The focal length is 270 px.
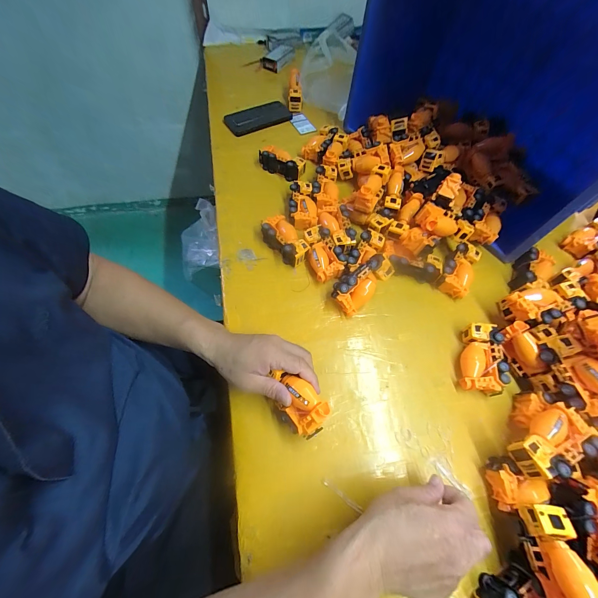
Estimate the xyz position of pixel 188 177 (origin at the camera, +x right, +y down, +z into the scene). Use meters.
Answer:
(-0.544, -0.594, 1.332)

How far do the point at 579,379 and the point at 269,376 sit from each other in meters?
0.405

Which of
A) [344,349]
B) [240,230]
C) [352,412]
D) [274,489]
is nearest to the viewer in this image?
[274,489]

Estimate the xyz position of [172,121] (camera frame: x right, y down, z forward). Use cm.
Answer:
(-49.2, -69.1, 105.8)

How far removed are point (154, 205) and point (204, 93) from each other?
703 mm

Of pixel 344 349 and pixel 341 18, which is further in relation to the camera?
pixel 341 18

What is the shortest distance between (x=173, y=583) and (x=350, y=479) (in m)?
0.283

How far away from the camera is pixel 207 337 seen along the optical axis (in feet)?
1.214

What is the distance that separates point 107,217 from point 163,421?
4.797 ft

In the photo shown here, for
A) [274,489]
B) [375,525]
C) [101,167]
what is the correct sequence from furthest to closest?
[101,167], [274,489], [375,525]

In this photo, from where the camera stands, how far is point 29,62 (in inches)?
35.82

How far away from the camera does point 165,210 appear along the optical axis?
1399mm

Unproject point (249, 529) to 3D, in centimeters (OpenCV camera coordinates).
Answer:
(-5.9, 27.2, 32.1)

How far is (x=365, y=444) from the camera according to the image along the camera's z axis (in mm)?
368

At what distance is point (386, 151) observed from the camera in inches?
21.73

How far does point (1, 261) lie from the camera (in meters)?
0.208

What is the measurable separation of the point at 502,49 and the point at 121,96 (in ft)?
3.840

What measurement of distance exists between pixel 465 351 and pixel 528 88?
0.613m

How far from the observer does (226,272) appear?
482 millimetres

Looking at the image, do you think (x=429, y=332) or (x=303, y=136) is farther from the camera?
(x=303, y=136)

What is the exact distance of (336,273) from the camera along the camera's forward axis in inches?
18.36

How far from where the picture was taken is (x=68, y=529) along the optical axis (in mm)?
200

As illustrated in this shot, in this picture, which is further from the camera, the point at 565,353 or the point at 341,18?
the point at 341,18
